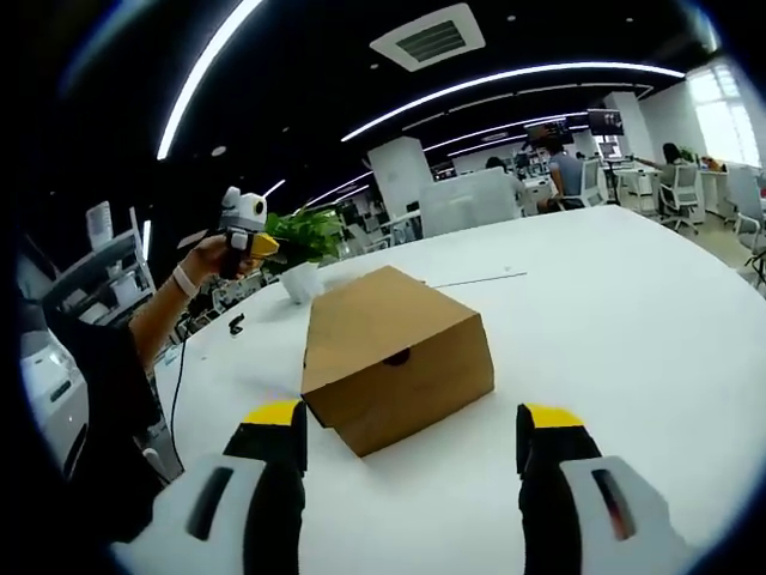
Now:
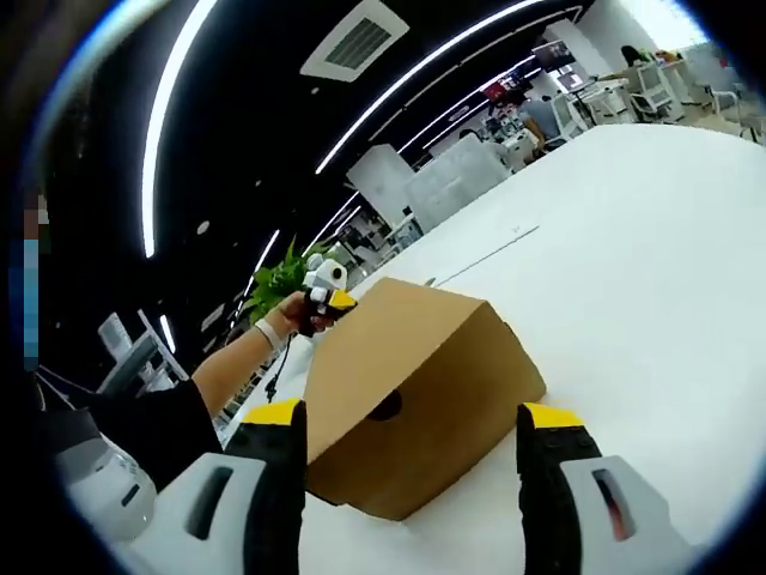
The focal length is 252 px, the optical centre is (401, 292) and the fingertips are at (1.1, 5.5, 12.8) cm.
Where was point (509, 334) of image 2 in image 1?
[484, 340]
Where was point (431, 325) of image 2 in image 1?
[429, 316]
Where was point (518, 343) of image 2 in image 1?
[488, 348]
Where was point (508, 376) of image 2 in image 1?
[473, 368]
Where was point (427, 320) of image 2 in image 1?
[426, 311]
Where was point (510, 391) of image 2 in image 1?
[472, 378]
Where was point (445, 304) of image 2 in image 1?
[443, 305]
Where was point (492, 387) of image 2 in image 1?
[461, 372]
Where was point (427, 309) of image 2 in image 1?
[427, 303]
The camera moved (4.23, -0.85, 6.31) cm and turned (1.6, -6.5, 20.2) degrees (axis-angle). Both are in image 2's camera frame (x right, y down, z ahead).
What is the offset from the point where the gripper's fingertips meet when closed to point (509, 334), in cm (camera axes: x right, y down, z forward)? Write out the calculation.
In image 1: (484, 340)
Lens distortion: small
With the camera's turn undone = (484, 340) rotated by (-1.6, 6.5, -20.2) degrees = (531, 311)
Shift in y = 311 - 334 = -23 px
Pixels from centre = 311 - 292 = 19 px
Depth = (focal length * move down - pixels from centre * move ahead) / shift = (252 * (-0.85) - 19 * 6.31) / (-23) = (-214.2 - 119.89) / (-23) = -334.09 / (-23) = 14.5 cm
Right of the camera: about 6.7 cm
Down from the camera: about 2.7 cm
From the fingertips = (right, down, depth) - fingertips = (6.7, 2.7, 14.5) - (1.1, 5.5, 12.8) = (5.6, -2.8, 1.7) cm
Between the fingers? no
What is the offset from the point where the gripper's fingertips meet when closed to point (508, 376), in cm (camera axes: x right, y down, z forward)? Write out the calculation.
In image 1: (473, 368)
Lens distortion: too large to triangulate
Depth by eye: about 14.0 cm
Right of the camera: about 6.6 cm
Down from the camera: about 5.3 cm
From the fingertips = (right, down, depth) - fingertips = (6.6, 5.3, 14.0) - (1.1, 5.5, 12.8) = (5.5, -0.2, 1.2) cm
Between the fingers? no
